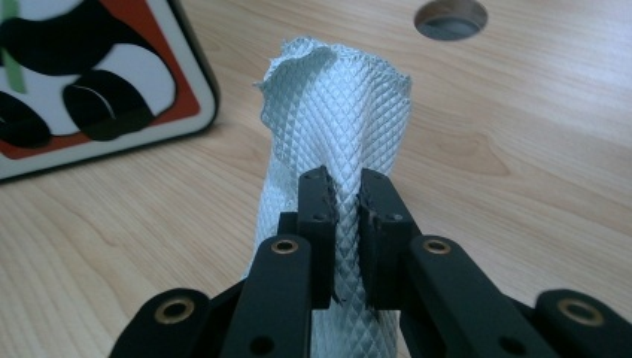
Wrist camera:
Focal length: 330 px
- Can you tell me which is farther away, the surface at (64, 258) or the surface at (500, 242)?
= surface at (64, 258)
- hey which is further back, the surface at (158, 176) or the surface at (288, 297)
= surface at (158, 176)
- Work out how far the surface at (169, 87) is from the camera's viewpoint. (in centimetres) Number only.
= 19.4
- What's the camera depth reading for the surface at (233, 167) in centimetres? Number only.
= 20.3
- If I'm looking through this camera, how far away is the surface at (167, 133) in centimetres? Number only.
= 21.5
